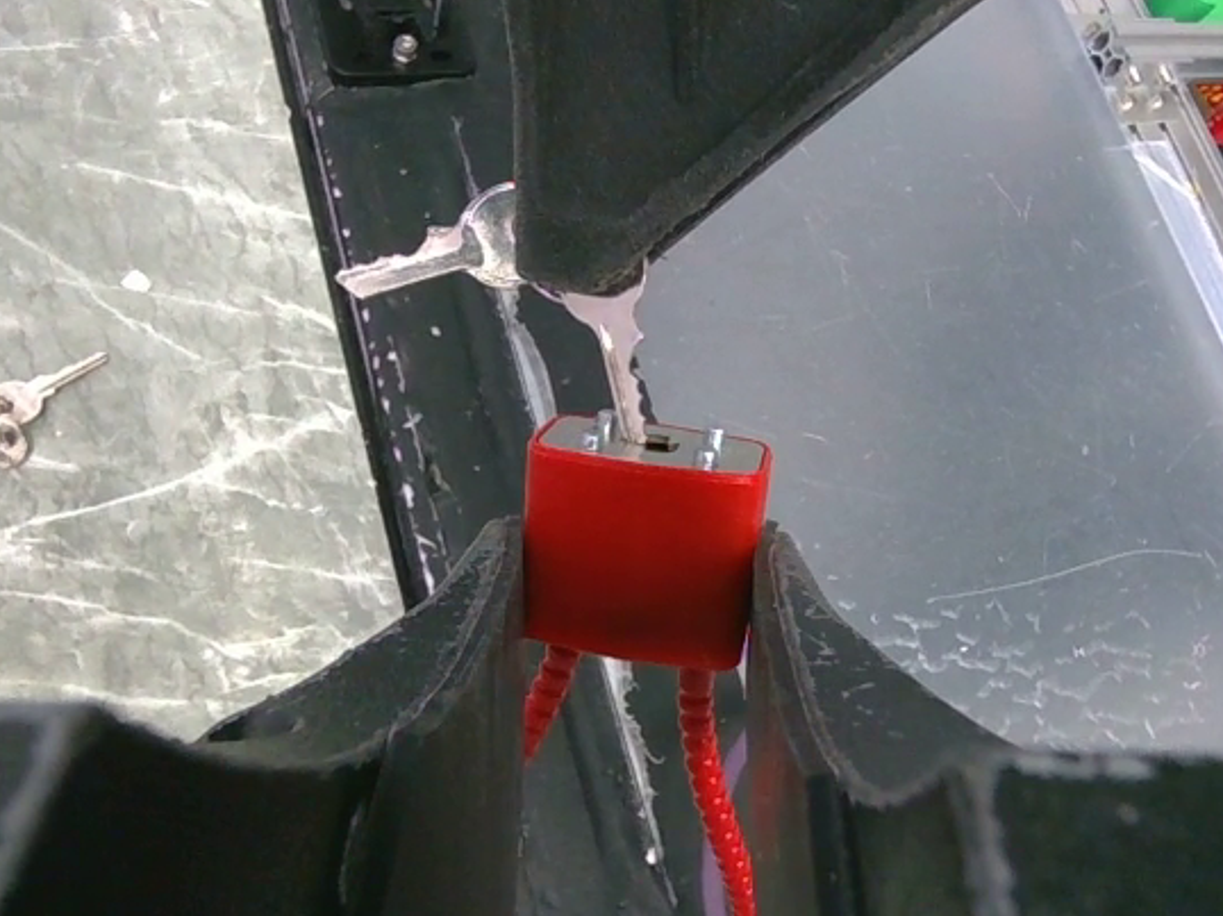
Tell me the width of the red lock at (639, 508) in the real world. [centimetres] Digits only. 3.1
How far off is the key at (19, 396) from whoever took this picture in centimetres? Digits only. 36.5
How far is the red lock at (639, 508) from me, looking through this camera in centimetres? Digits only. 13.1
